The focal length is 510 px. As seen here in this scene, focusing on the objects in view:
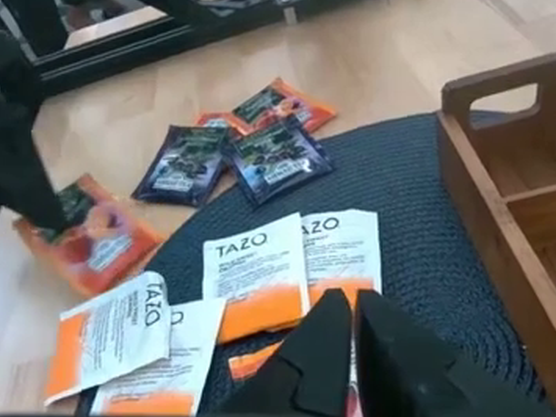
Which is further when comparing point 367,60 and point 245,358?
point 367,60

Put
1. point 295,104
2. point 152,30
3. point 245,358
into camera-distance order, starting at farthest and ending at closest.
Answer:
1. point 152,30
2. point 295,104
3. point 245,358

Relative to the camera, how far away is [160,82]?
0.550 metres

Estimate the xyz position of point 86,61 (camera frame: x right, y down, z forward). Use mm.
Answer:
(-215, -165, 597)

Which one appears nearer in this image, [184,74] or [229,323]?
[229,323]

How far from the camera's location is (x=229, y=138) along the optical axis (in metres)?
0.415

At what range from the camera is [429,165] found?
33.6 centimetres

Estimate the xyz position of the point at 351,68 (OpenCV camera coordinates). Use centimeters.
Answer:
(6.6, -12.5, 46.0)

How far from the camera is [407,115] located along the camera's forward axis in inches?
15.12

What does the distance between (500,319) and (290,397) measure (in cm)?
21.0

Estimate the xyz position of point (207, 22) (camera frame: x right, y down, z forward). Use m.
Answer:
(-0.076, -0.202, 0.574)

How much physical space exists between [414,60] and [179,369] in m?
0.322

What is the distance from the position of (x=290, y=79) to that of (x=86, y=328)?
28.4 centimetres

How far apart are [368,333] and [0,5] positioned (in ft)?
1.981

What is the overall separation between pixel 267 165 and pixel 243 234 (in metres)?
0.066

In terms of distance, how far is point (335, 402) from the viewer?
0.061 meters

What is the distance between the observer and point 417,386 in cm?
6.6

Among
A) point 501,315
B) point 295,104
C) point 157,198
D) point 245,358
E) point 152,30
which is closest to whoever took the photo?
point 501,315

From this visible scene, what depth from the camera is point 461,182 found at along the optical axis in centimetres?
27.0

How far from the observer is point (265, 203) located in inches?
13.95

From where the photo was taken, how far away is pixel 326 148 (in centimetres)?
38.1

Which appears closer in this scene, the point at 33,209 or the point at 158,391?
the point at 158,391
